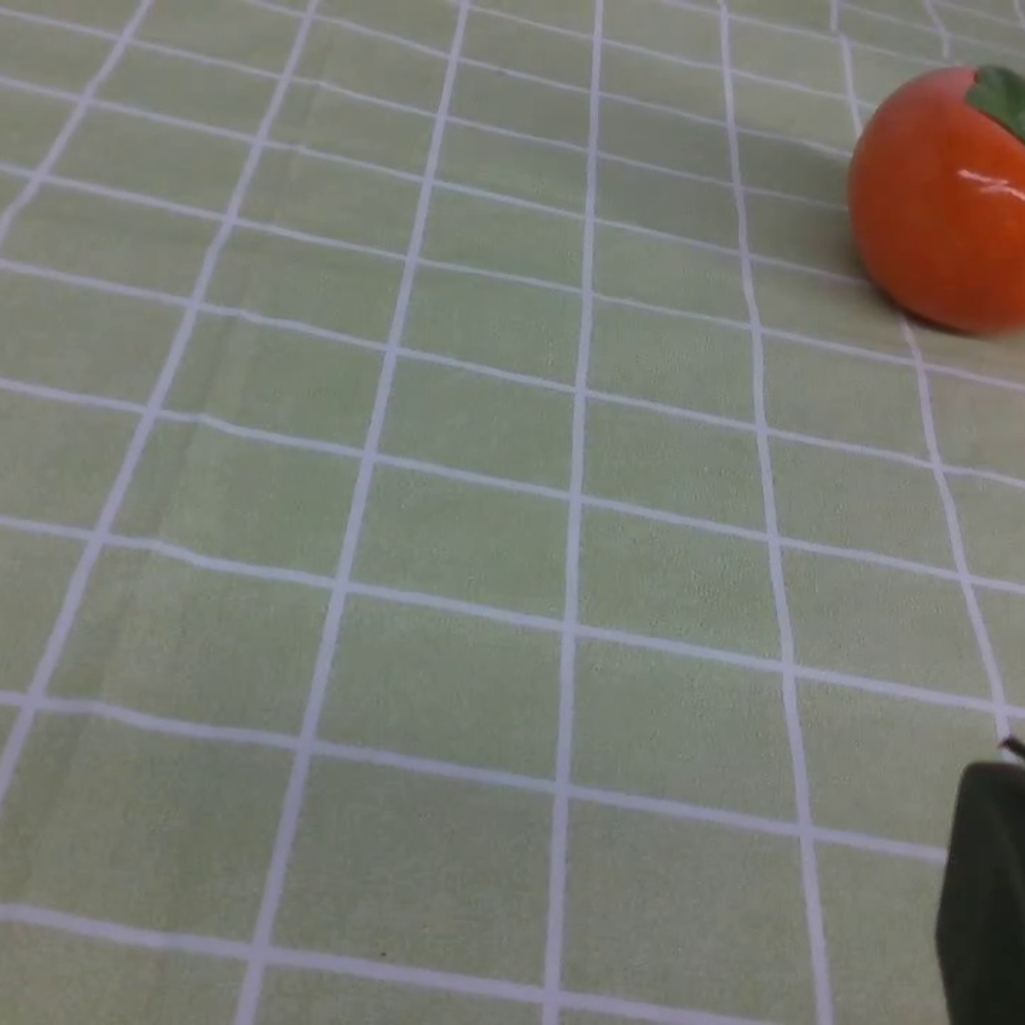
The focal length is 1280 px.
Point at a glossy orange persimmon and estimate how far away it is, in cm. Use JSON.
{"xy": [998, 198], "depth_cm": 33.4}
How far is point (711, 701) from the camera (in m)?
0.251
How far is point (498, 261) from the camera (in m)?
0.341
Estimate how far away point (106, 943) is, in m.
0.190
